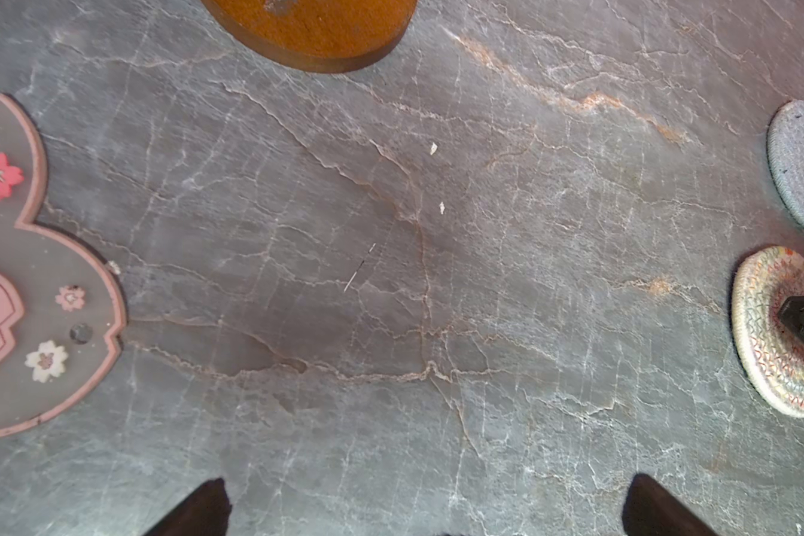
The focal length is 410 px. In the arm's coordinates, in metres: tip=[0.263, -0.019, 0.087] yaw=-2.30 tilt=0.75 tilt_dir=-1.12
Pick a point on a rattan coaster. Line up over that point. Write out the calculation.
Rattan coaster: pixel (775, 276)
Where the gripper would land: (356, 443)
Offset right in the image ≈ 0.274 m
Offset up in the image ≈ 0.082 m
Image right, in the arm's axes = (cos(yaw), sin(yaw)) = (cos(-2.30), sin(-2.30)) = (-0.666, -0.746)
Image up, in the arm's axes = (-sin(yaw), cos(yaw)) = (0.746, -0.666)
Move = offset right × image right + offset up × image up = 0.274 × (-0.666, -0.746) + 0.082 × (0.746, -0.666) = (-0.121, -0.259) m
Target = tip + move = (0.263, -0.019) + (-0.121, -0.259) = (0.142, -0.278) m
Distance to move = √((-0.121)² + (-0.259)²) = 0.286 m
Lined up already (within 0.02 m)? 0.286 ≥ 0.02, so no
